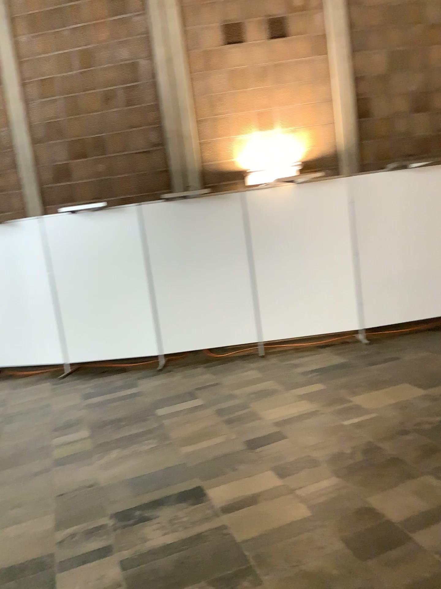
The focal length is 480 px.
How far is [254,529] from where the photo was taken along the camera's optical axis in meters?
2.61

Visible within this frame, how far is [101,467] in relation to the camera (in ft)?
11.6

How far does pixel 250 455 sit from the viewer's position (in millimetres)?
3404

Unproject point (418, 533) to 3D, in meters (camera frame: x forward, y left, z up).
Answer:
(2.40, -0.98, -1.22)

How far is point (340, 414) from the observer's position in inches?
152

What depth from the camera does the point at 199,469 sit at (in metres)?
3.31

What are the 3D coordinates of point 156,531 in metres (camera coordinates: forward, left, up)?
(2.70, 0.35, -1.35)

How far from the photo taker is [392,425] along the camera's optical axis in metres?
3.56

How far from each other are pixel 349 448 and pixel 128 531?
1.53 meters

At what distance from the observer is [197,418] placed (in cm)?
420

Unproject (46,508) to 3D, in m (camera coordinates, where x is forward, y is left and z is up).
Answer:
(3.10, 1.11, -1.41)

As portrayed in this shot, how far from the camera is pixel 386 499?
270 cm

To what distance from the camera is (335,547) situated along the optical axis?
2387 mm

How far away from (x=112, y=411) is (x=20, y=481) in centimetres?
121
